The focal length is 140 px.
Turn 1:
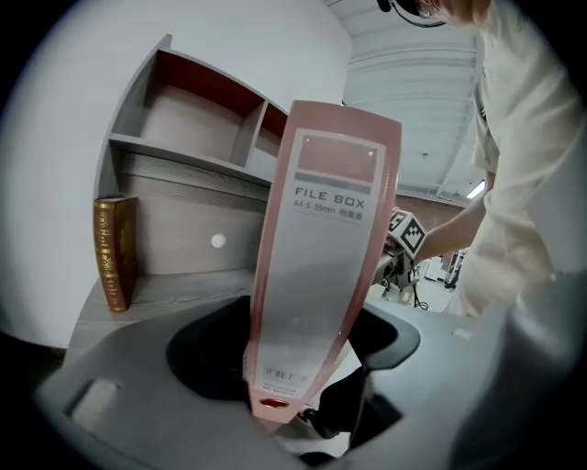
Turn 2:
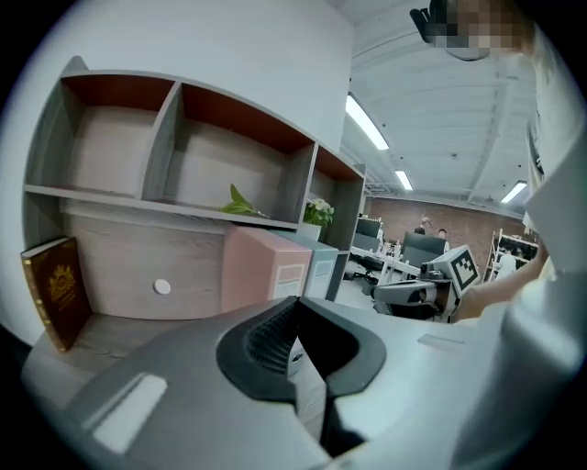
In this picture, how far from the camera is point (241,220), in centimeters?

24.1 cm.

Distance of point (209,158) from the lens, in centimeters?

28.4 cm.

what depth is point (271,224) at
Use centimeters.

27.9 cm.

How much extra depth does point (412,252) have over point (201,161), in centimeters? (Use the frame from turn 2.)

143.8 cm.

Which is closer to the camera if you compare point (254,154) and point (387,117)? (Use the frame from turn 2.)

Point (254,154).

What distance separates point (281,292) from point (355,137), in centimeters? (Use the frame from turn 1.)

9.5 cm.

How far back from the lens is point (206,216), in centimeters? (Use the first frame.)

38.8 cm.

